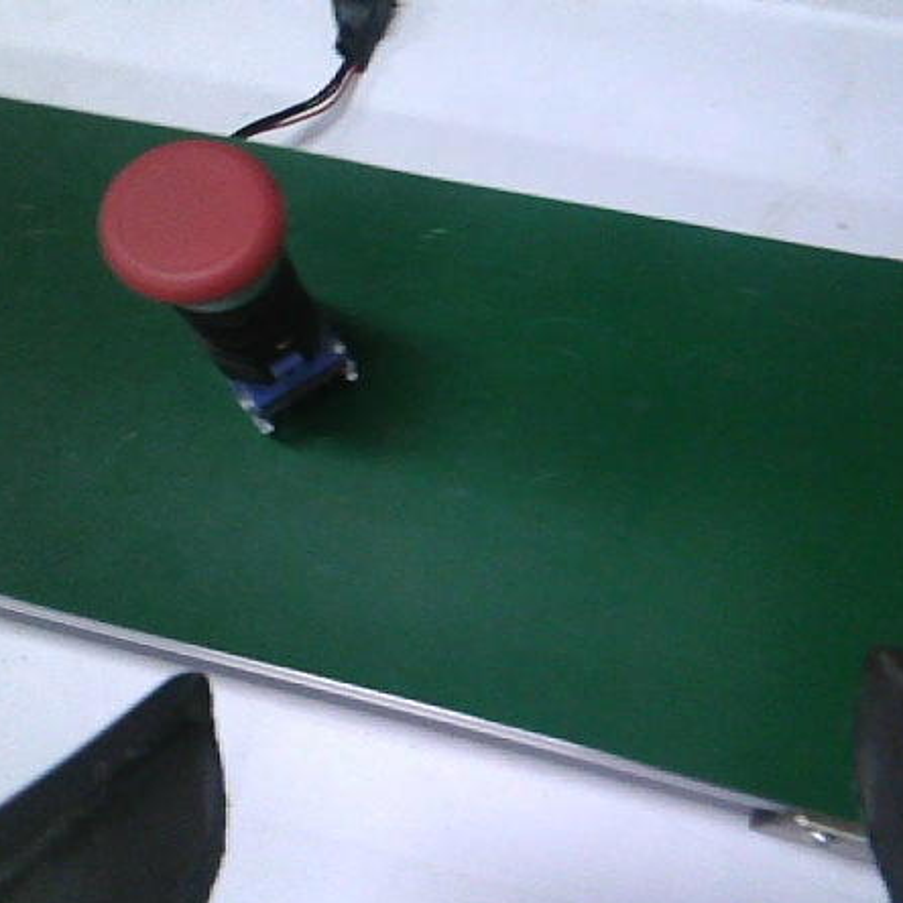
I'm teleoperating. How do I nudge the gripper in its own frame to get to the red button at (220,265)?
6.2cm left, 3.9cm up, 9.3cm forward
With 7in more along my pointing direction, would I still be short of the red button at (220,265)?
nope
